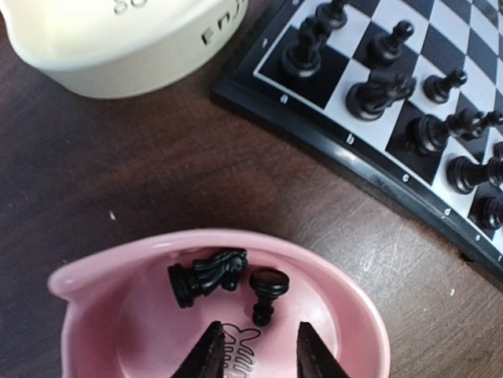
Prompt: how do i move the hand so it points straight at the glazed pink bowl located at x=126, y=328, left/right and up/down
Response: Shift it 6.2 cm left and 1.0 cm down.

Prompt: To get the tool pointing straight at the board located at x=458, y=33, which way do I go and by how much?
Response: 12.5 cm right and 13.4 cm up should do it.

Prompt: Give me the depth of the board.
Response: Around 11.3 cm.

